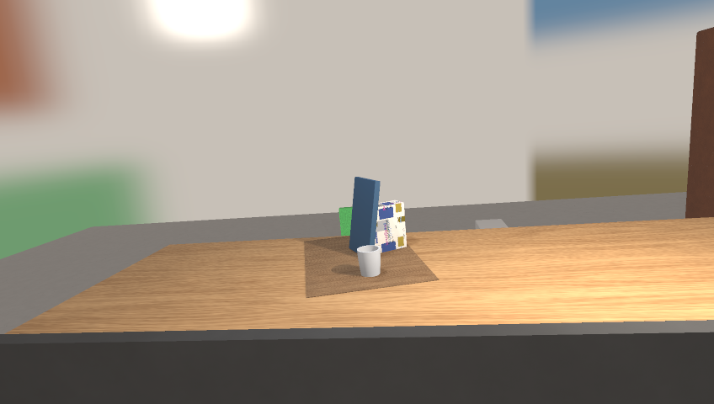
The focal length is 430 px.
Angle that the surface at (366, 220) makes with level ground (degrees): 80
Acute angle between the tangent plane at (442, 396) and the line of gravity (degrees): 0
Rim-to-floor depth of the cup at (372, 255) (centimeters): 4.9
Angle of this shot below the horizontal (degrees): 11
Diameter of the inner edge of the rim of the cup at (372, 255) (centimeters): 4.4
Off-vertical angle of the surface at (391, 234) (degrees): 0
